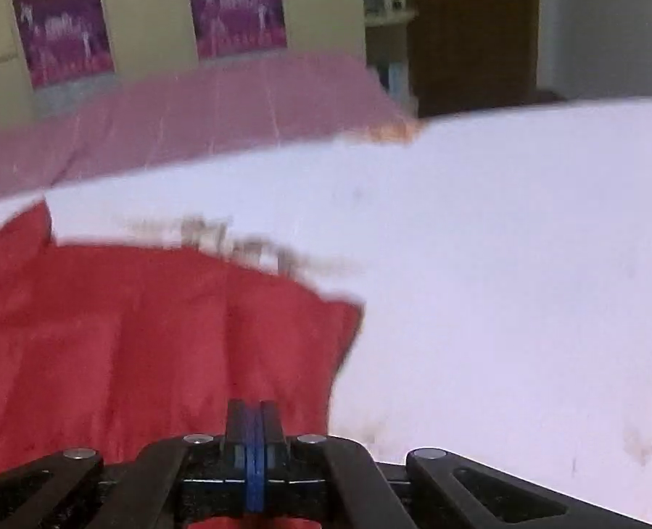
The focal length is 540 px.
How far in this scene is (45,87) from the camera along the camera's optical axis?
205.5cm

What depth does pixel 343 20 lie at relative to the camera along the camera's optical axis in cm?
215.7

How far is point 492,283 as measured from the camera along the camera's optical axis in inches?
12.12

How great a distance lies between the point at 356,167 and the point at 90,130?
4.034ft

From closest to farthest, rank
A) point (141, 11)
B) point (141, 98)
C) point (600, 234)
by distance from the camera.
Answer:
point (600, 234), point (141, 98), point (141, 11)

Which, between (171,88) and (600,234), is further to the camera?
(171,88)

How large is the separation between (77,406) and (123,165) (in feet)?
3.40

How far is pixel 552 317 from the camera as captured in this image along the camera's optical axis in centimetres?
28.1

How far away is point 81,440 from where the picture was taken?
0.722 feet

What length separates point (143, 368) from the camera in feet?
0.83

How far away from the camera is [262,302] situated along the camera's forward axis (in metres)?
0.27

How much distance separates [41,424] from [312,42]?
2211mm

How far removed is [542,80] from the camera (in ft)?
9.59

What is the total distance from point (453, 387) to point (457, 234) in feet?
0.44

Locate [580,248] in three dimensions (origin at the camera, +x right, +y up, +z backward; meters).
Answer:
(0.169, 0.012, -0.333)

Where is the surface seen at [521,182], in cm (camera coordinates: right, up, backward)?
(15.4, 6.4, -40.8)

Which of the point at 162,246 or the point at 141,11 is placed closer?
the point at 162,246

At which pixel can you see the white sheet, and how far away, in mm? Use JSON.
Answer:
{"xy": [577, 290], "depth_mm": 298}
